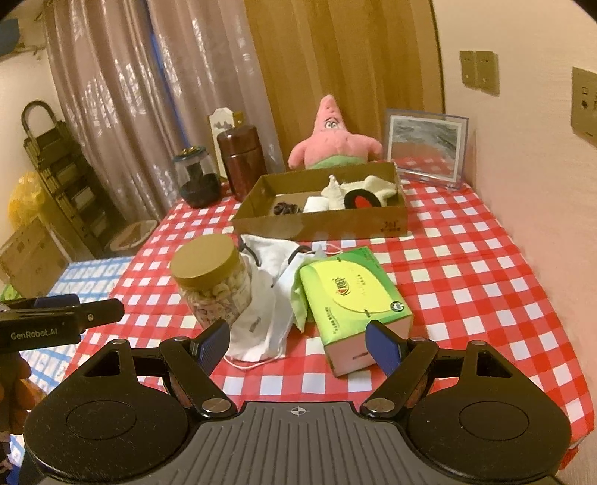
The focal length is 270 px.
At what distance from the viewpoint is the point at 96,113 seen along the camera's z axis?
4.752ft

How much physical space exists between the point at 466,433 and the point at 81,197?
254.9cm

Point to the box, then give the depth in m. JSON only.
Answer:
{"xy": [321, 215], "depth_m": 0.489}

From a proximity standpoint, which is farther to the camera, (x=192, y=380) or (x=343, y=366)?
(x=343, y=366)

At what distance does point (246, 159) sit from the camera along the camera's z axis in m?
0.67

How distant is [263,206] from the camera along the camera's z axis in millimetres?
671

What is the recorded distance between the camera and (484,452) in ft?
0.12

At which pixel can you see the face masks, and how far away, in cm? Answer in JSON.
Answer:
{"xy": [267, 299], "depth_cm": 40.0}

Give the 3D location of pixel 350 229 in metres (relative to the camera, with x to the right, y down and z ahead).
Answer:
(0.095, -0.052, 0.499)

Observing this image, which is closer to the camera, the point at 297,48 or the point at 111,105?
the point at 297,48

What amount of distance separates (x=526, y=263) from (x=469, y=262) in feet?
0.38

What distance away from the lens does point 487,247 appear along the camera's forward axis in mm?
411

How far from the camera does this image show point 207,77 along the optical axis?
1325mm

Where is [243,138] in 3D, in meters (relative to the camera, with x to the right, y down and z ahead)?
(-0.136, -0.298, 0.641)

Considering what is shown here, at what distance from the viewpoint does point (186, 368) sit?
7.3cm

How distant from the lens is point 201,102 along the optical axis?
146.2 centimetres

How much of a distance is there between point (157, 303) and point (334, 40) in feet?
2.48

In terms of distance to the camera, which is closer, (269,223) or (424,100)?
(269,223)

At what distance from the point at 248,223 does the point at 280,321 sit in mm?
221
